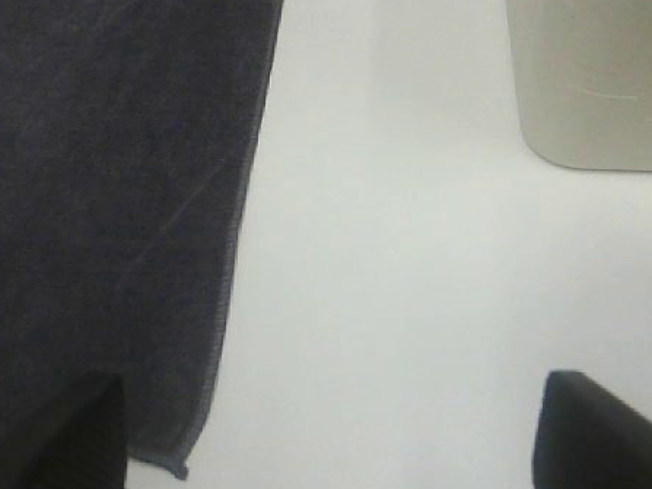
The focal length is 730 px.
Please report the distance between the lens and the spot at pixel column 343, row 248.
38.7 cm.
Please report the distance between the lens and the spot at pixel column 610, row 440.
9.5 cm.
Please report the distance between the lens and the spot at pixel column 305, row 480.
32.5 cm.
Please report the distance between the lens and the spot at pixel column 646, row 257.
38.2 cm.
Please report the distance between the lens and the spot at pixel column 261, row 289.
37.4 cm.
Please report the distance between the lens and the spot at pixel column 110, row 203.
40.3 cm.
